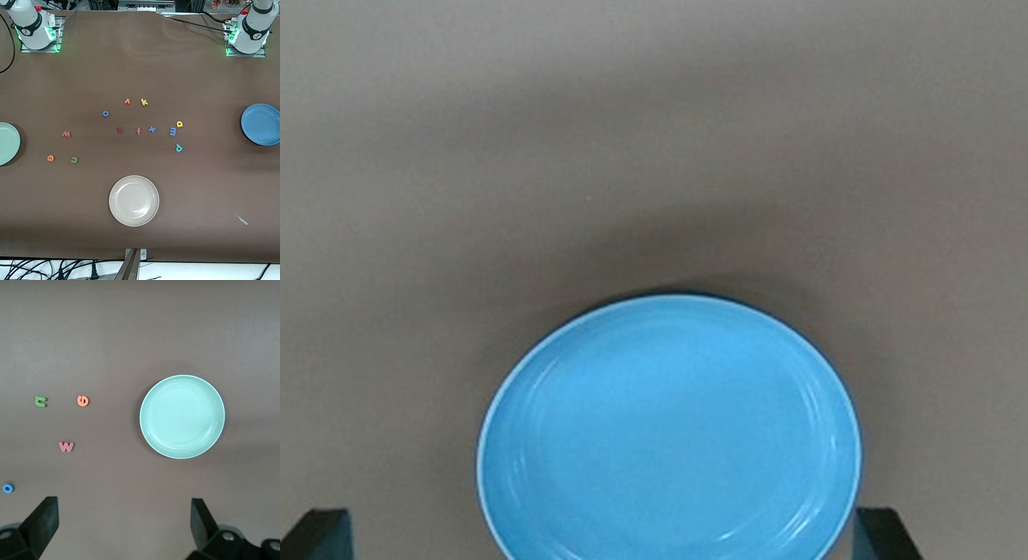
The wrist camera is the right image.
Does the end effector need a leftward or rightward shift to align with the blue plate at <670, 460>?
Right.
How far must the jaws travel forward to reach the level of the blue plate at <670, 460>? Round it. Spell it out.
Twenty-eight centimetres.
